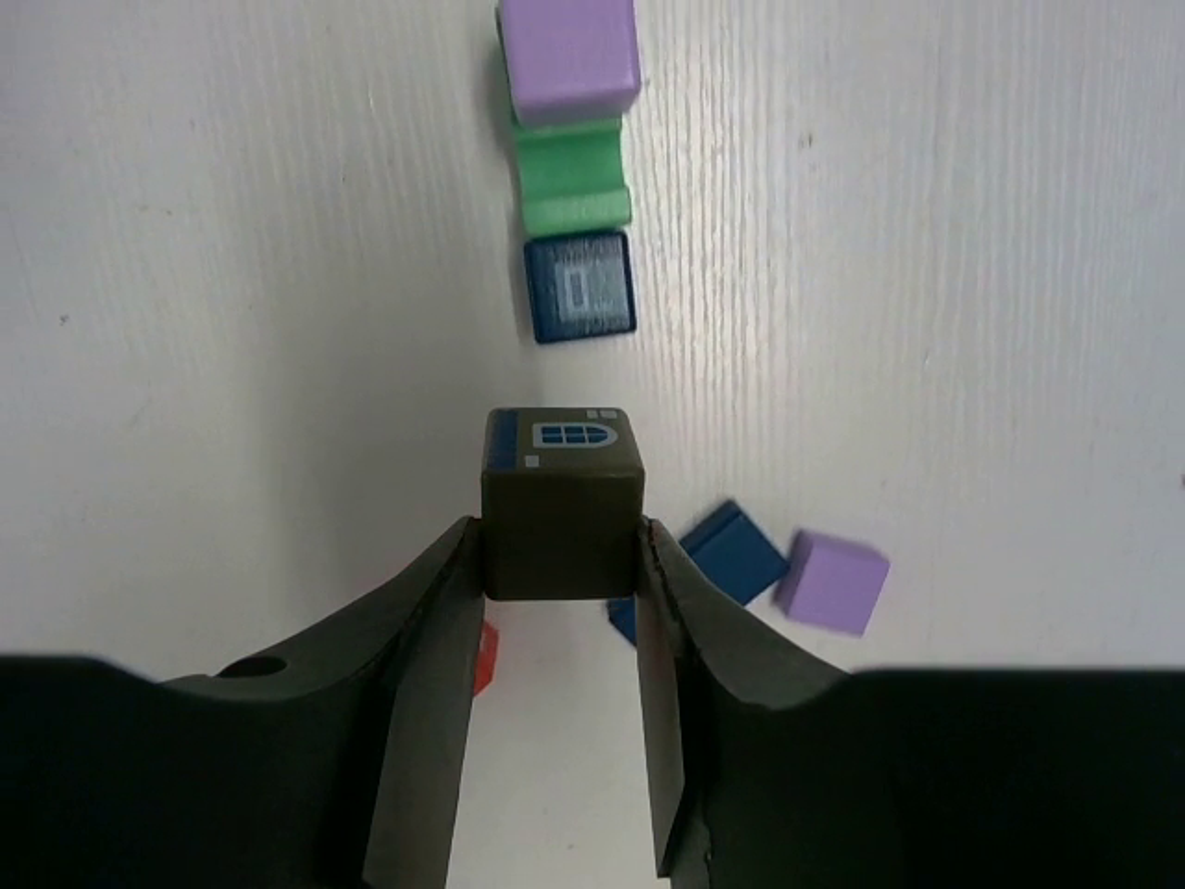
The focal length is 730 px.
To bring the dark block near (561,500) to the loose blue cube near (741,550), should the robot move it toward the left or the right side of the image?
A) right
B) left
A)

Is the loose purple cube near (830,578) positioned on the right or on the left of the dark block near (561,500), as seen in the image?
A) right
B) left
A)

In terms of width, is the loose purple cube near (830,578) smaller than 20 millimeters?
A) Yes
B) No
B)

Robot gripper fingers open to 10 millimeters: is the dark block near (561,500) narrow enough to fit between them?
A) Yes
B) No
B)

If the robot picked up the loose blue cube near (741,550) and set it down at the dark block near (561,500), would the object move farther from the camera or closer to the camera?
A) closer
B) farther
A)

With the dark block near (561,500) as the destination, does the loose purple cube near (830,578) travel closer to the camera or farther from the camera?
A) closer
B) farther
A)

